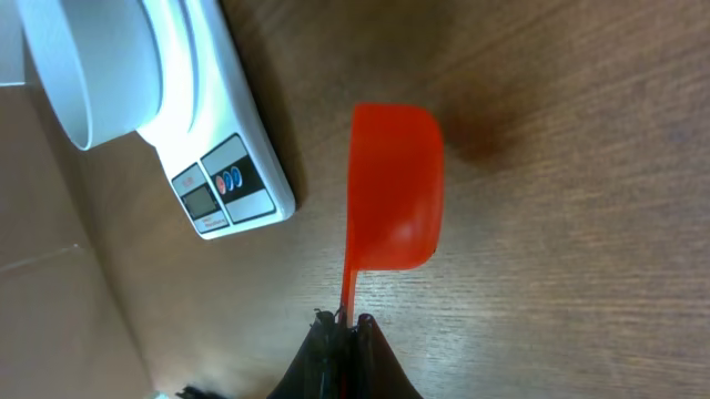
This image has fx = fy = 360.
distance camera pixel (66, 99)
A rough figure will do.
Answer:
About 11 inches
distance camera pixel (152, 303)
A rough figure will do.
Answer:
About 24 inches
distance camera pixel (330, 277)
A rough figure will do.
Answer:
About 9 inches
